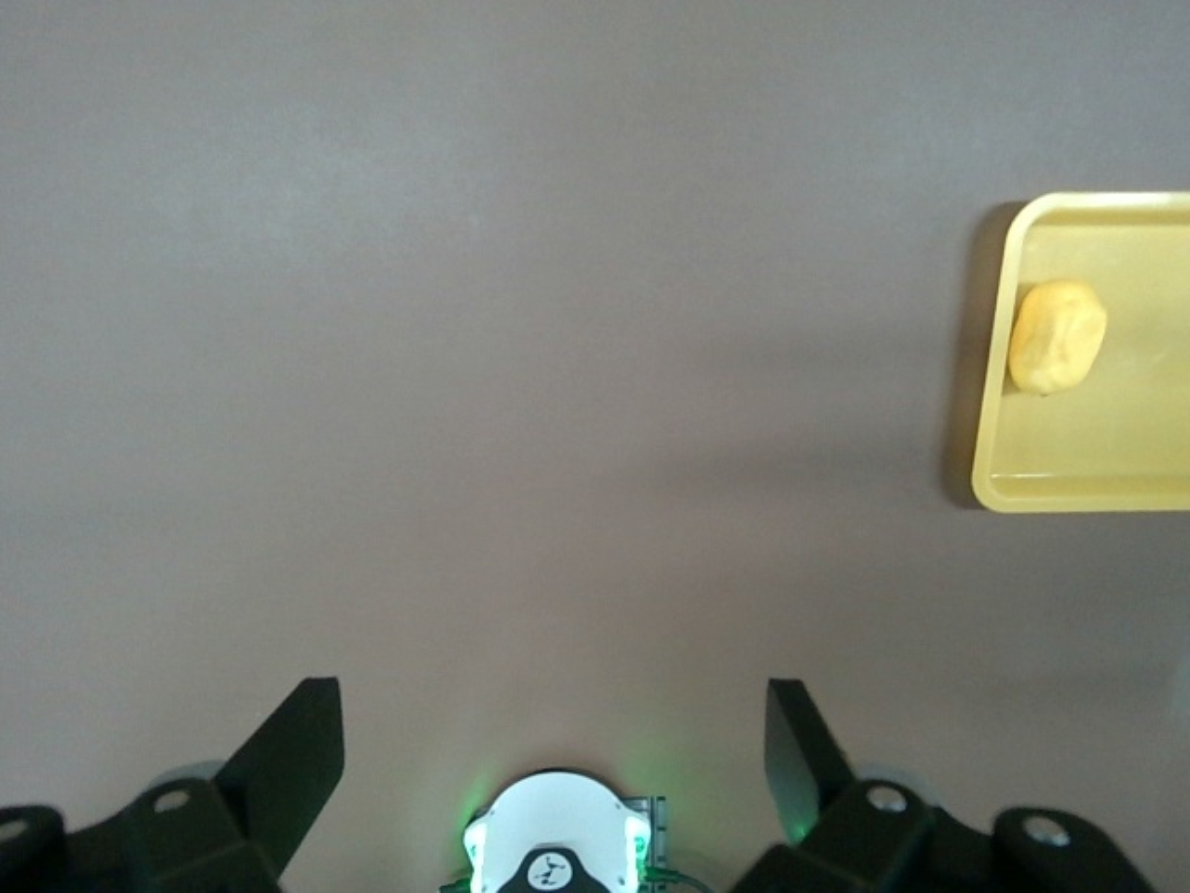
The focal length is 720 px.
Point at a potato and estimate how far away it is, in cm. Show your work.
Position in the image: (1060, 326)
Edges: (1040, 393), (1074, 281)
Size in pixels = √((1074 - 1040)² + (393 - 281)²) = 117 px
Actual size ≈ 9.0 cm
Distance from the camera = focal length · actual size / size in pixels = 720 · 9.0 / 117 = 55.4 cm
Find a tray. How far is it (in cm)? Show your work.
Position in the image: (1101, 445)
Edges: (1081, 194), (1081, 510)
Size in pixels = 510 - 194 = 316 px
Actual size ≈ 26.3 cm
Distance from the camera = focal length · actual size / size in pixels = 720 · 26.3 / 316 = 59.9 cm
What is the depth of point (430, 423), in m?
0.620
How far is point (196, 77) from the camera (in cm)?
54.8
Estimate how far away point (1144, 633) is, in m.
0.674
